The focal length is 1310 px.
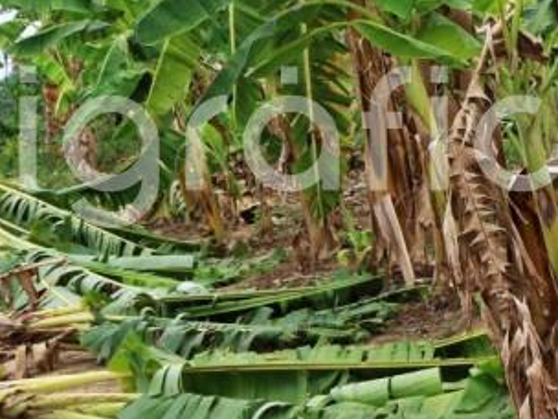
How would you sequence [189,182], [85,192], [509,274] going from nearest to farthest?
[509,274], [85,192], [189,182]

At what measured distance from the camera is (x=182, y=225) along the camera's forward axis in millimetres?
15080

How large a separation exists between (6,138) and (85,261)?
38.9 feet

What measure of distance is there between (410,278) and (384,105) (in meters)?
1.08

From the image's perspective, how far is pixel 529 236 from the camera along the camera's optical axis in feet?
15.1

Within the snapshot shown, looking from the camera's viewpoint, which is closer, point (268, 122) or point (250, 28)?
point (250, 28)

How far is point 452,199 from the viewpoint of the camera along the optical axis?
4331mm

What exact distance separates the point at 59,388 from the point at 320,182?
3.66 metres

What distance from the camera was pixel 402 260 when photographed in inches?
324

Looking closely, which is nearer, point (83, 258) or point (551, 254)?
point (551, 254)

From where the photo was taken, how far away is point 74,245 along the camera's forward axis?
32.7 ft

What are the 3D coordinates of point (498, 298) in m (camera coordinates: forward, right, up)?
(4.16, 0.68, -0.28)

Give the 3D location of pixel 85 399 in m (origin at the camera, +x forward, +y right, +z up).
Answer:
(5.82, -0.86, -0.85)

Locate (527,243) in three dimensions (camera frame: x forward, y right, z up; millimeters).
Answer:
(4607, 854, -115)

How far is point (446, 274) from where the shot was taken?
300 inches

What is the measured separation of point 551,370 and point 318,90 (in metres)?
4.58

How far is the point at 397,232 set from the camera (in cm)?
823

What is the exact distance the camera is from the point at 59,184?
1722 centimetres

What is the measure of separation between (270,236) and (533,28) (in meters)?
7.07

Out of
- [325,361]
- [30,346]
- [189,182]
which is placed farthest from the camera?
[189,182]

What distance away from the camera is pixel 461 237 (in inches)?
167

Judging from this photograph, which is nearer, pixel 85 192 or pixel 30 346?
pixel 30 346

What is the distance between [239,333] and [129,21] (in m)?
4.45
